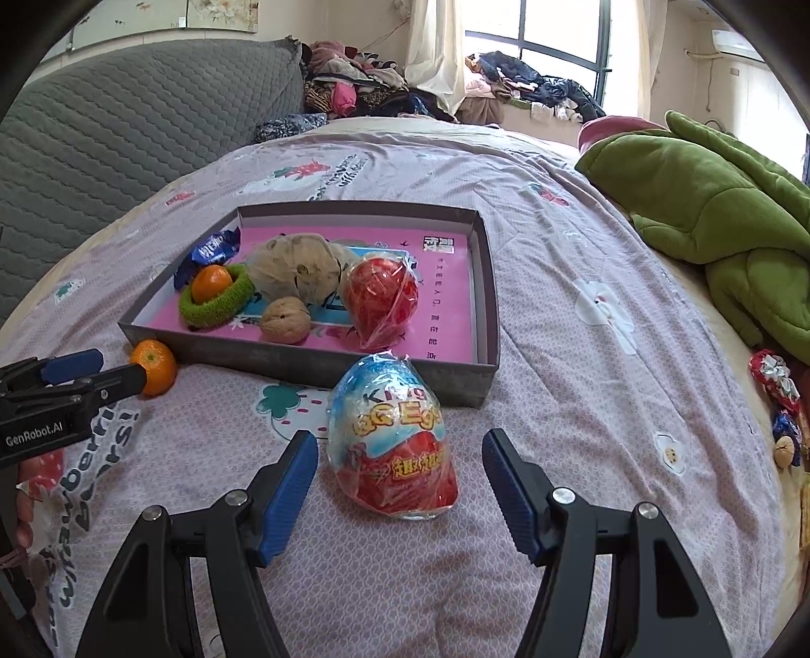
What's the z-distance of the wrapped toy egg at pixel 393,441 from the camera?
4.3 in.

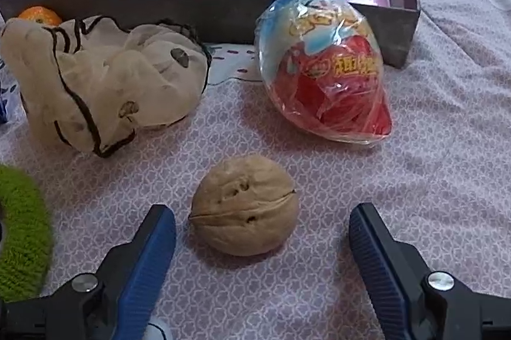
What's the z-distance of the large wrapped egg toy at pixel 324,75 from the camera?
4.9 in.

